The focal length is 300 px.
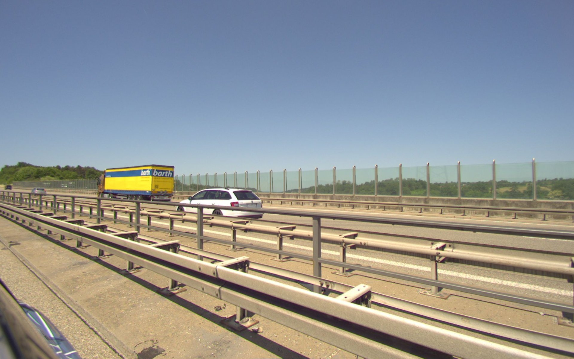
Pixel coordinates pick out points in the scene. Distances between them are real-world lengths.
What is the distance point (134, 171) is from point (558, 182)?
122 ft

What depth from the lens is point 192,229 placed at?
34.3 feet

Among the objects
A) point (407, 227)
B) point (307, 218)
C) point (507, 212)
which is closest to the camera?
point (307, 218)

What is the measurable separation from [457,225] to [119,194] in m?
36.4

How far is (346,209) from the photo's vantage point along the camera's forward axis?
30.9ft

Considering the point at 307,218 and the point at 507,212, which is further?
the point at 507,212

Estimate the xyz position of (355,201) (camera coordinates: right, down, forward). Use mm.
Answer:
(6222, 1917, 25550)

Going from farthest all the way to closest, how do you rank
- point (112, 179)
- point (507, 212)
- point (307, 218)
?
point (112, 179), point (507, 212), point (307, 218)

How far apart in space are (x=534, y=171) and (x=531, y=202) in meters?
1.81

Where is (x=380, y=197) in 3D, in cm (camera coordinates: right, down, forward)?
(788, 152, 2402)

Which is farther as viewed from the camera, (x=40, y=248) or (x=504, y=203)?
(x=504, y=203)

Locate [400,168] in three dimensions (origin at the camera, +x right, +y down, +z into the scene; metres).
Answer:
(9.16, -0.78, 23.15)

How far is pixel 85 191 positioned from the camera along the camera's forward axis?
73.6 m

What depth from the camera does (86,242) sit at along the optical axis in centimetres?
708

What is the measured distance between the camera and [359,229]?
1188 centimetres

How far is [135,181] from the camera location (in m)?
34.3

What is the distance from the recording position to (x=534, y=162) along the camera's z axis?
1798 cm

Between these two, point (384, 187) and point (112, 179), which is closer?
point (384, 187)

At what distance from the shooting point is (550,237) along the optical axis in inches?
409

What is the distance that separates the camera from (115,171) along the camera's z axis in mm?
38203

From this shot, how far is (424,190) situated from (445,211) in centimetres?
198

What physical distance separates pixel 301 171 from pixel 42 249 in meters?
24.2

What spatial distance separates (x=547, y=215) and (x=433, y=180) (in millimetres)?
6565
